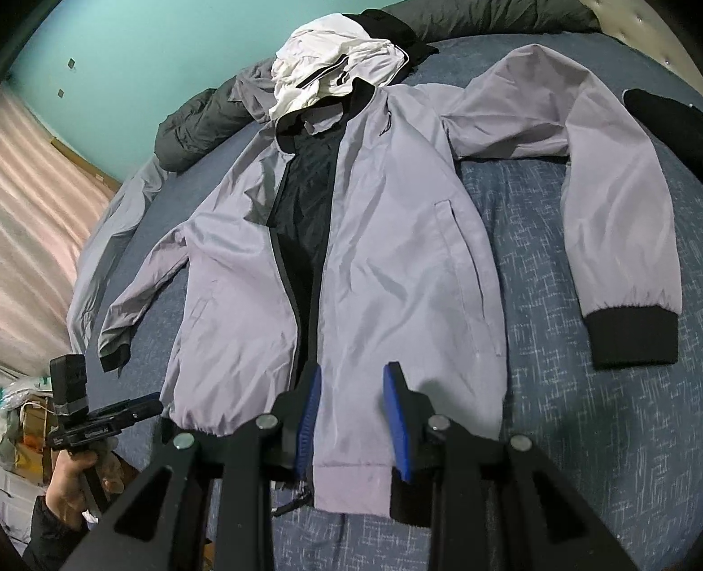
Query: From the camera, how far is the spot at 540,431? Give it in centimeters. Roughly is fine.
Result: 13
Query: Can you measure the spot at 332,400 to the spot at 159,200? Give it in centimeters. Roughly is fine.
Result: 123
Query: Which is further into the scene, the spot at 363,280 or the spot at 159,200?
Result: spot at 159,200
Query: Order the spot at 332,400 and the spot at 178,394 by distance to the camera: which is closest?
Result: spot at 332,400
